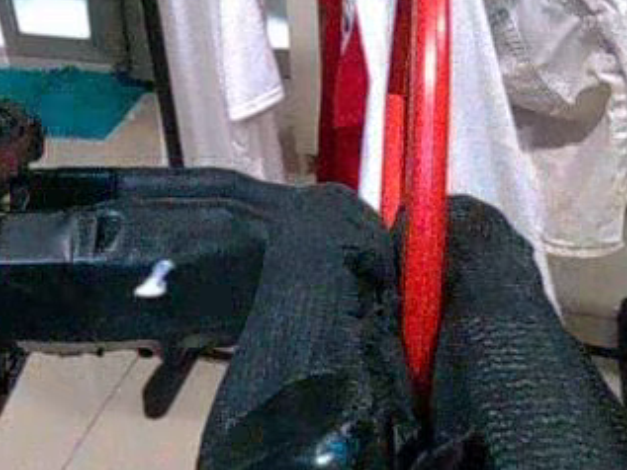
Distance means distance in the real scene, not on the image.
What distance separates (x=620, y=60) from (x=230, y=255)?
68.8 centimetres

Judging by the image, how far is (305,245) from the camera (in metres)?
0.081

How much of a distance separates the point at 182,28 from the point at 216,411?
933 mm

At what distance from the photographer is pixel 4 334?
14.3 cm

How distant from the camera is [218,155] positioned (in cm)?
100.0

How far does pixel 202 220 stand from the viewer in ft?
0.485

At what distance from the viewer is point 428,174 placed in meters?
0.070

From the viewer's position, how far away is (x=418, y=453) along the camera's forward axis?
6.5 cm

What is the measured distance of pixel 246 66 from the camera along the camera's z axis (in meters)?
0.833

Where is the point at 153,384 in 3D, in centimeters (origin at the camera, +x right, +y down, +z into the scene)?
(-21.1, 19.4, 107.2)

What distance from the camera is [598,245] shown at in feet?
2.748

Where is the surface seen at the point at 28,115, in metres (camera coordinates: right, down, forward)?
(-0.063, -0.027, 0.175)

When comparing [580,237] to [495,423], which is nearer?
[495,423]

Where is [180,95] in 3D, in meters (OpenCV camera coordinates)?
(-0.168, -0.175, 0.993)

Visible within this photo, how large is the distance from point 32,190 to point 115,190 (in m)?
0.018

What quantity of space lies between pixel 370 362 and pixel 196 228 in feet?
0.276

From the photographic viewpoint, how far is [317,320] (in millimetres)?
69

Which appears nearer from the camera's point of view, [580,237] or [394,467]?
[394,467]

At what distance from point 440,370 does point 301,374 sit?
12 millimetres

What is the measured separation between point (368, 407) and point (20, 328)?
0.322ft
